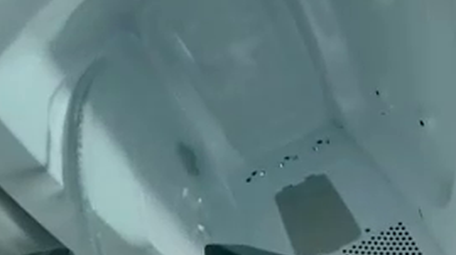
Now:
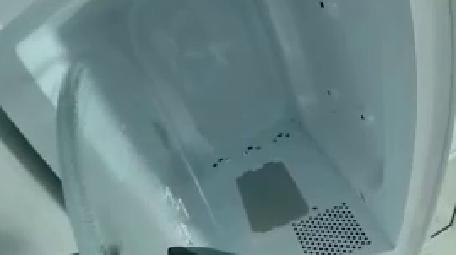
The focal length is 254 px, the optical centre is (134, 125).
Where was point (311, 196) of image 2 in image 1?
[362, 216]
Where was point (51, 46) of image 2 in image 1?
[40, 69]
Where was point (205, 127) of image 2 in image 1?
[235, 138]
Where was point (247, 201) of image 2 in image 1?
[288, 222]
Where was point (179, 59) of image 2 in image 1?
[202, 65]
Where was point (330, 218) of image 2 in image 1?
[385, 242]
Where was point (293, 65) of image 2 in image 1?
[331, 61]
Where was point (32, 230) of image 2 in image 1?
out of view
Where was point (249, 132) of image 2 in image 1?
[284, 140]
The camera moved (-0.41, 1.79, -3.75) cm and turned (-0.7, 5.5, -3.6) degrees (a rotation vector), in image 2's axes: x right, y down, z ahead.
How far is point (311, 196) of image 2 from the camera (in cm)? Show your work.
Same point in image 1: (362, 216)
Lens distortion: too large to triangulate
Estimated depth ≈ 25.3 cm
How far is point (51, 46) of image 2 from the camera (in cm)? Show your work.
Same point in image 1: (40, 69)
Lens distortion: too large to triangulate
Estimated depth ≈ 14.3 cm
